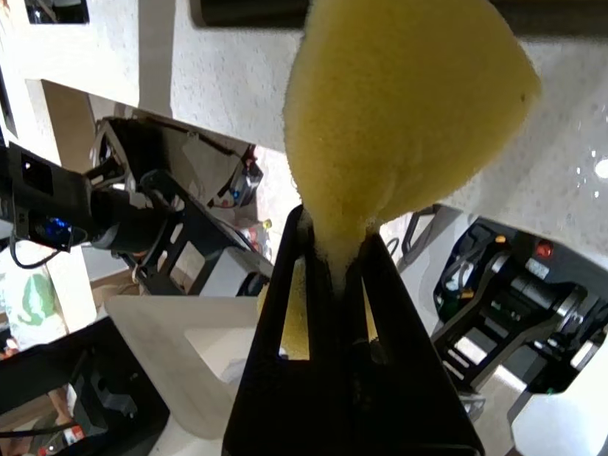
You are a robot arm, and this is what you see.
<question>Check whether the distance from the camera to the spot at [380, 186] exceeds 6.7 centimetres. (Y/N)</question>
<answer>Y</answer>
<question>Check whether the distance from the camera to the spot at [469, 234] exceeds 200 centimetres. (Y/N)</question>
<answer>N</answer>
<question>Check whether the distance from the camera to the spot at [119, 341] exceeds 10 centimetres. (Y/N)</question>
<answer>Y</answer>
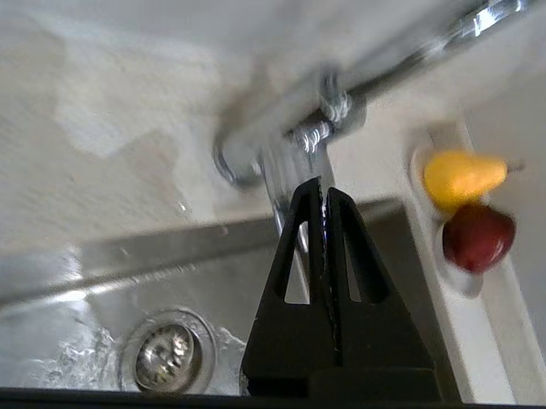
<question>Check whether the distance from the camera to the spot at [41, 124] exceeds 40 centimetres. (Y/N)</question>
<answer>N</answer>
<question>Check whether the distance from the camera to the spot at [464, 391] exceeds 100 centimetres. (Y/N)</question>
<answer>N</answer>
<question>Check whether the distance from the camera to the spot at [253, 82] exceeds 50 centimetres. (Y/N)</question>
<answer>N</answer>
